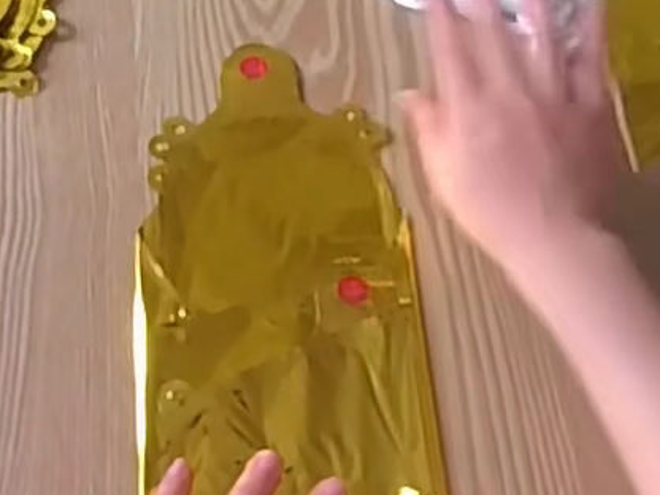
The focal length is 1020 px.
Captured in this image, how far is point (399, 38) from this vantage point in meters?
0.581

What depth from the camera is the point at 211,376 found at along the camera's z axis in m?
0.494

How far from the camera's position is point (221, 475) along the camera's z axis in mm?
484

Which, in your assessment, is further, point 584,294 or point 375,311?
point 375,311

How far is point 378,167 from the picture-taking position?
0.549 meters

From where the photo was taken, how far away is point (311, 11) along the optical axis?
0.581 metres

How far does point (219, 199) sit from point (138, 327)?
8.0cm

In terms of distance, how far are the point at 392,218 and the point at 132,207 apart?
0.135 meters

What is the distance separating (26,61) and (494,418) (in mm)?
309

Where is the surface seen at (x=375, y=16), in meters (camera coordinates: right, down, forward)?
(0.025, -0.132, 0.586)

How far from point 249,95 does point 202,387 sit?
16.5 centimetres

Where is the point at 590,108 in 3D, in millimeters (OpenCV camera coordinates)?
(121, -66, 501)

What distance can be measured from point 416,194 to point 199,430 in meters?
0.169

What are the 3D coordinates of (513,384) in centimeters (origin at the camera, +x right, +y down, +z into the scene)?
(8.7, 6.5, 51.9)

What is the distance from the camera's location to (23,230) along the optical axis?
516 millimetres

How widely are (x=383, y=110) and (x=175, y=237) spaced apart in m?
0.136

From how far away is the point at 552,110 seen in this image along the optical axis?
0.500 meters

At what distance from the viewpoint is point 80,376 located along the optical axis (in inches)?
19.44

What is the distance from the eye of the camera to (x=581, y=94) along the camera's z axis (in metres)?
0.502
